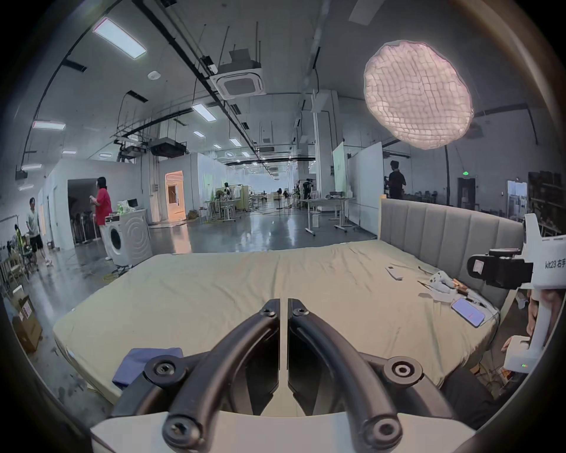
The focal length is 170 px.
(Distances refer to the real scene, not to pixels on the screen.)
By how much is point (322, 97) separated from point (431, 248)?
465.0cm

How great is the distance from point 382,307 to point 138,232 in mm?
3128

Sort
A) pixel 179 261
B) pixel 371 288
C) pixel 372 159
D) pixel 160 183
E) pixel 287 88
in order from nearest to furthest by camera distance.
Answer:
pixel 371 288
pixel 179 261
pixel 372 159
pixel 287 88
pixel 160 183

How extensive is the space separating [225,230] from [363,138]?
267.10 inches

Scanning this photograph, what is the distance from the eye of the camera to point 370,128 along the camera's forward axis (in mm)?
6126

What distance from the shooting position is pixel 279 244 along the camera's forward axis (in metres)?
3.033

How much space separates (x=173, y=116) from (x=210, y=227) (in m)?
3.859

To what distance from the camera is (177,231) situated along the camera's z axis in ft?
15.088

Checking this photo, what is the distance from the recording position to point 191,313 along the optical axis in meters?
0.541

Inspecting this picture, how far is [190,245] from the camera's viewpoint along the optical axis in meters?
3.222

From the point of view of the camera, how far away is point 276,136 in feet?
24.225

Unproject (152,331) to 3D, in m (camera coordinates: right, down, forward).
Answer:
(-0.475, 0.376, 0.407)

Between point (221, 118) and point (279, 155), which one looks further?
point (279, 155)

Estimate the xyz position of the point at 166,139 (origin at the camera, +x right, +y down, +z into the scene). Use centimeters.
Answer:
(-453.9, -339.0, 491.6)

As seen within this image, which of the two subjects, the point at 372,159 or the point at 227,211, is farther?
the point at 227,211

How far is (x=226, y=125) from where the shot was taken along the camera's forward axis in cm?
630.3

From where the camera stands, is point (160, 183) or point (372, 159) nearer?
point (372, 159)

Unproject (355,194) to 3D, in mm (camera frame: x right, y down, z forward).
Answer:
(1804, -816, 3890)

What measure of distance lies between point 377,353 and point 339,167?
14.857 ft

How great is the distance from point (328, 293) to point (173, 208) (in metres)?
7.900

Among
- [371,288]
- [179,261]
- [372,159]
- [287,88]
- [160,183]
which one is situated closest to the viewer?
[371,288]

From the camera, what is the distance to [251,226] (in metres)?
4.726

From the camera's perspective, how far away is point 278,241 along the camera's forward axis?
324.7 centimetres
